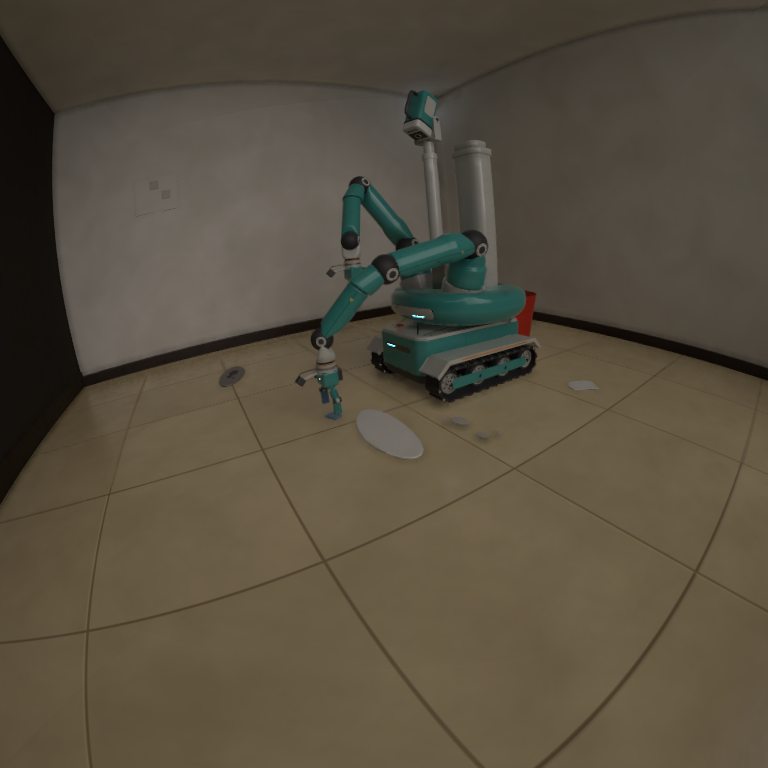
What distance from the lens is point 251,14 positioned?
107.1 cm

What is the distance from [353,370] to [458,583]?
3.963 ft

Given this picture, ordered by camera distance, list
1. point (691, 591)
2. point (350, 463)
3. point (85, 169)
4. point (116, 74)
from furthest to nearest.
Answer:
1. point (85, 169)
2. point (116, 74)
3. point (350, 463)
4. point (691, 591)

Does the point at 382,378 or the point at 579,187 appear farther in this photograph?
the point at 579,187

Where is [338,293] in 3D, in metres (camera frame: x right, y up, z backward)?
(-0.346, 0.688, -2.691)

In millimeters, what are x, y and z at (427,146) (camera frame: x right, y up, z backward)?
(163, 890, -1155)

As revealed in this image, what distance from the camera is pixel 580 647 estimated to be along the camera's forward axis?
1.242 ft

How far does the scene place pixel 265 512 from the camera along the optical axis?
757 mm

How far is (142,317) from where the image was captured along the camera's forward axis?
2012 millimetres

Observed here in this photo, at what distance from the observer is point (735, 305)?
1169 millimetres

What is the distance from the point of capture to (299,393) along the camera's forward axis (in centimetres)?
143.6

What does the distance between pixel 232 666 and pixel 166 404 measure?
1.33m

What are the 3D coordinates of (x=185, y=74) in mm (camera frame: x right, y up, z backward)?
(-1276, 1990, -1479)

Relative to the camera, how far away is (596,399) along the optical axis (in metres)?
1.14

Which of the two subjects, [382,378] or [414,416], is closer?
[414,416]

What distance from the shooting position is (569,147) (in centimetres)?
171.9

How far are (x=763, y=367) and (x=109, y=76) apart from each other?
390.6 centimetres

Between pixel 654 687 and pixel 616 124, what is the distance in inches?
94.29

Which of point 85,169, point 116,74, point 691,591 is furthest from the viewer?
point 85,169

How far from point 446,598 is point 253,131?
2770 mm

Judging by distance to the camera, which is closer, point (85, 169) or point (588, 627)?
point (588, 627)

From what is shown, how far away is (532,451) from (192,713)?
3.055 ft

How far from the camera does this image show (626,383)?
4.067 feet
